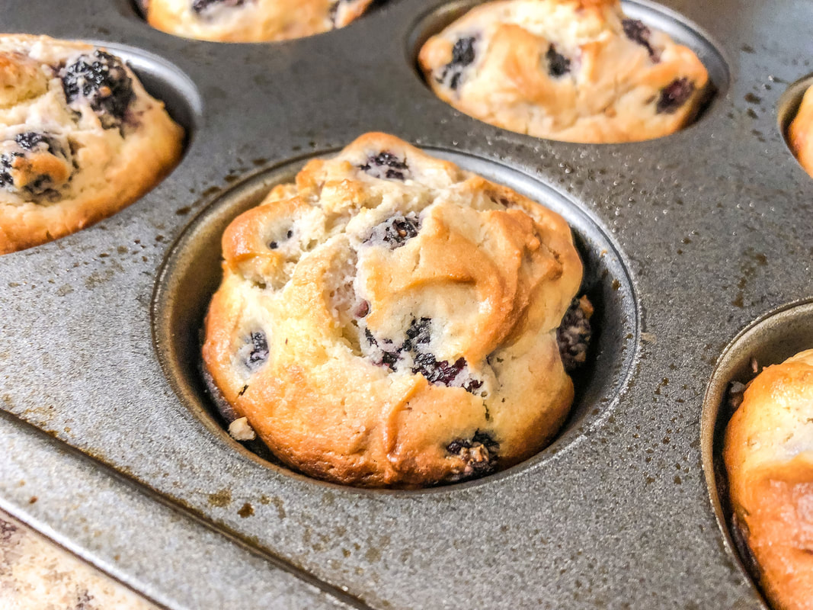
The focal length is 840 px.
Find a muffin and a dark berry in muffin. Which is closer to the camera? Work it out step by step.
Muffin: at (398, 319), depth ≈ 13.5 cm
Dark berry in muffin: at (100, 85), depth ≈ 16.1 cm
Depths: 13.5 < 16.1
Closer to the camera: muffin
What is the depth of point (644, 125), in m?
0.188
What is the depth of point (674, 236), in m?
0.155
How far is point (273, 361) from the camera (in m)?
0.138
